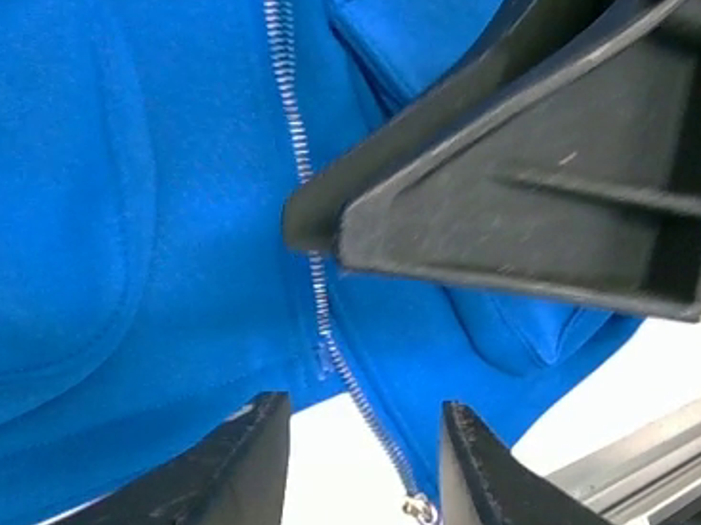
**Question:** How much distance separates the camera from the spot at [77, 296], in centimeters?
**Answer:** The camera is 20.8 cm from the spot at [77, 296].

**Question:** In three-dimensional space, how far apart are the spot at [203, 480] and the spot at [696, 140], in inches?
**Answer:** I'd say 4.9 in.

